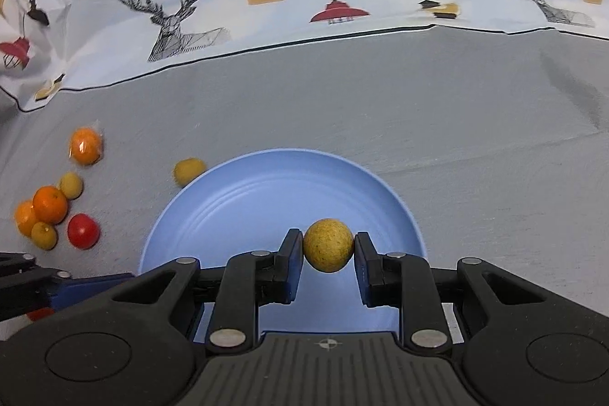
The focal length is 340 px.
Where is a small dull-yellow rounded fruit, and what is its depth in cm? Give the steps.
Pixel: (328, 239)
Endpoints: (328, 218), (328, 272)
Size in the image = 272 - 218 = 54 px
Actual size ≈ 2.2 cm
Depth = focal length × actual size / size in the image = 340 × 2.2 / 54 = 13.9 cm
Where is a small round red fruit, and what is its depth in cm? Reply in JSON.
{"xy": [84, 231], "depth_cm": 23.6}
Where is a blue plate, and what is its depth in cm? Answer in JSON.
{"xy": [244, 204], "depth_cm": 26.3}
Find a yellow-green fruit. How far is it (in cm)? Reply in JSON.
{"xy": [72, 183], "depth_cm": 27.0}
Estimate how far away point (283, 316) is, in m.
0.21
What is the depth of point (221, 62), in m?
0.39
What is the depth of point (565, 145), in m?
0.28
